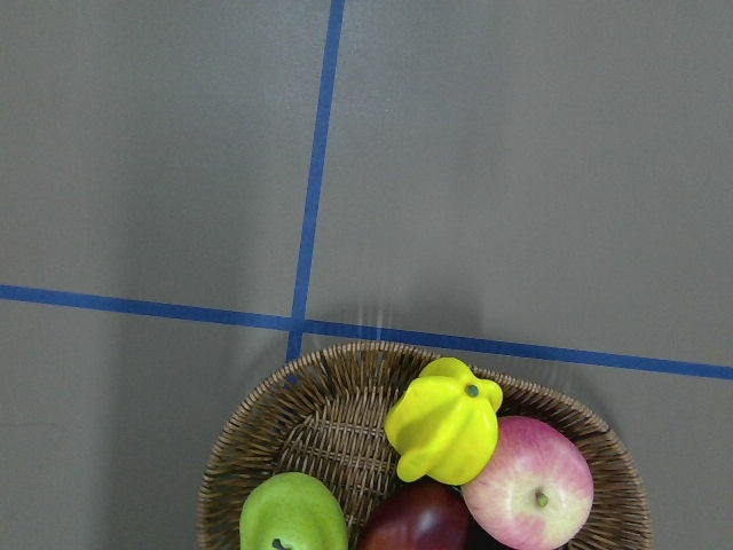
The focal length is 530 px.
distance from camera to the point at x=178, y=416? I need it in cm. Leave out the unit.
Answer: 38.5
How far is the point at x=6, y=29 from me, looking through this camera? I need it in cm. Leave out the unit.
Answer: 38.0
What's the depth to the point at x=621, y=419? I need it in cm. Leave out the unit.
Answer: 41.0
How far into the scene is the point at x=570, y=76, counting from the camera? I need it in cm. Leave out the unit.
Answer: 41.1
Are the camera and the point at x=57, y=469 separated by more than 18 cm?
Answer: yes
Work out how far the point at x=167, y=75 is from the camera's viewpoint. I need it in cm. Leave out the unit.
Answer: 38.8
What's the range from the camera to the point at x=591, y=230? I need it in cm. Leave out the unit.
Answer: 41.1
